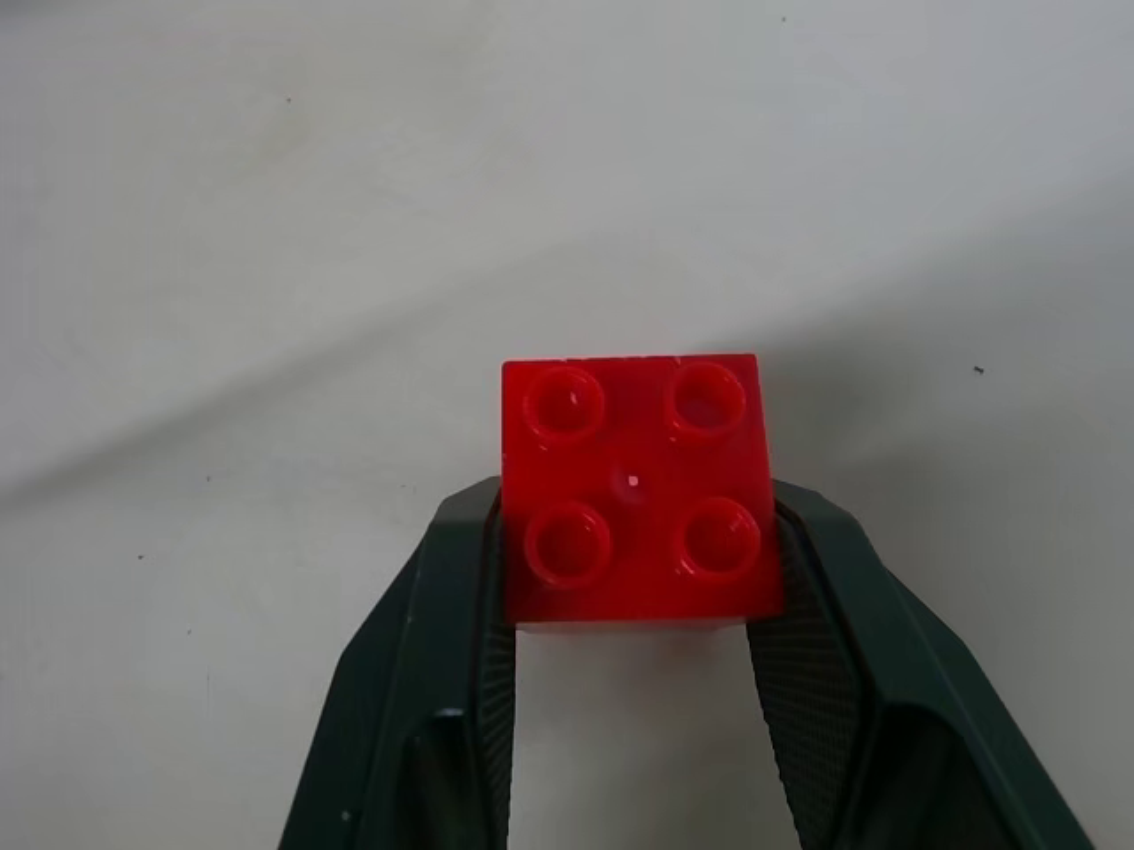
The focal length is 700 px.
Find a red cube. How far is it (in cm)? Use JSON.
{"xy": [636, 493], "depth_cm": 7.8}
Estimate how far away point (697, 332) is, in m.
0.117
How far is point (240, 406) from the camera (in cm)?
11.8
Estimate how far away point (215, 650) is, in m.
0.104
